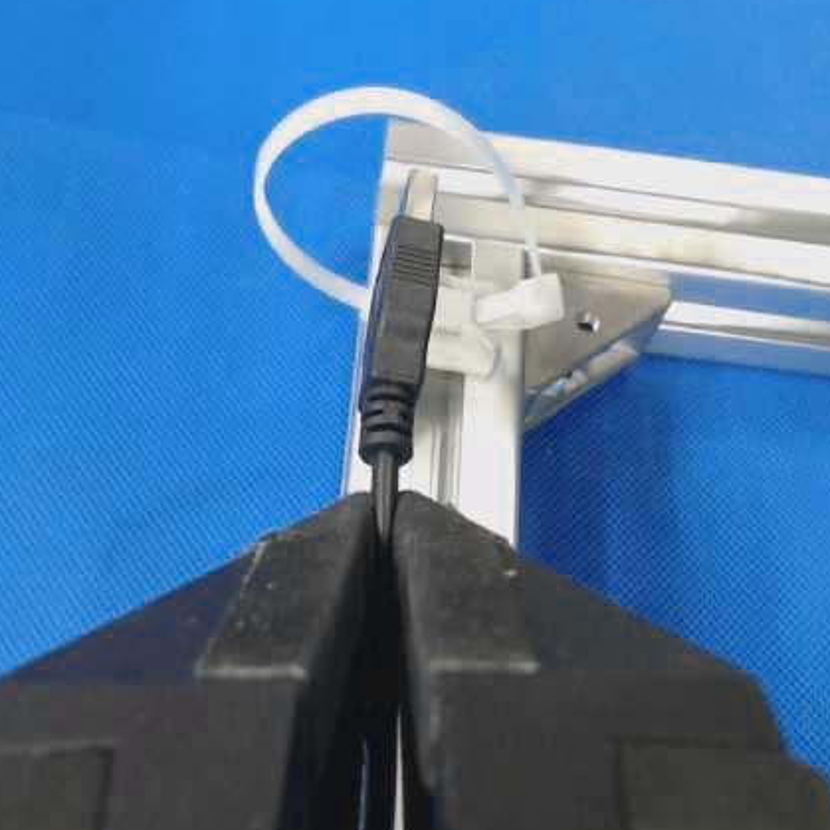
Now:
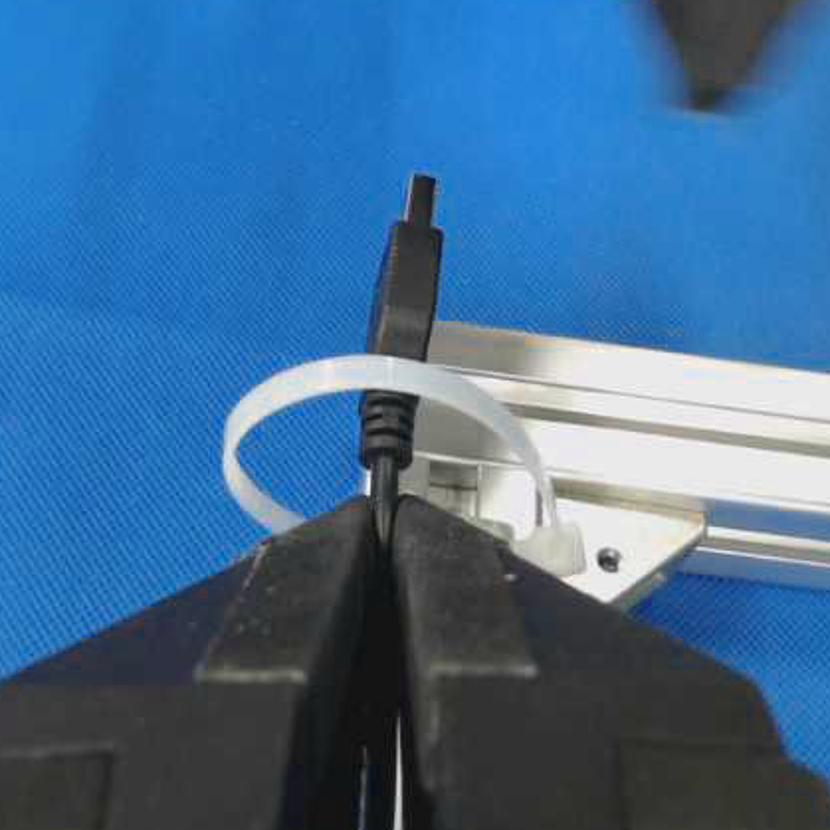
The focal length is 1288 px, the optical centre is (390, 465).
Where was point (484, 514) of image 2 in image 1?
[475, 281]
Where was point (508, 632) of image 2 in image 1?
on the gripper
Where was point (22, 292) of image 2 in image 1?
[64, 115]
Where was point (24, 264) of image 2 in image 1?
[66, 92]
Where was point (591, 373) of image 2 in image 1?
[575, 168]
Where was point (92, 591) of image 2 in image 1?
[128, 362]
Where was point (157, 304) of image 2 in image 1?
[186, 127]
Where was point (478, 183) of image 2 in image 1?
[480, 29]
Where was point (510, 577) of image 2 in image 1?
on the gripper
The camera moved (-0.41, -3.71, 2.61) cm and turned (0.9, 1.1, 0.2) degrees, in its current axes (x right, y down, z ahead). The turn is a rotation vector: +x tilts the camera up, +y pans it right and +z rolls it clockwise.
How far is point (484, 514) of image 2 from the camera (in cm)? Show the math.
In image 1: (475, 281)
Lens distortion: small
Corrected for the turn = (475, 281) rotated by (-0.9, -1.1, -0.2) degrees = (449, 302)
Parallax in y = 302 - 514 = -212 px
Pixels from centre = 302 - 465 = -163 px
Depth = (focal length × move down - pixels from centre × move ahead) / parallax = (1288 × (-3.71) - (-163) × 2.61) / (-212) = (-4778.48 - (-425.43)) / (-212) = -4353.05 / (-212) = 20.5 cm
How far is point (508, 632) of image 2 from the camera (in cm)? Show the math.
In image 1: it moves with the camera, so can't triangulate
Depth by eye ≈ 10.2 cm
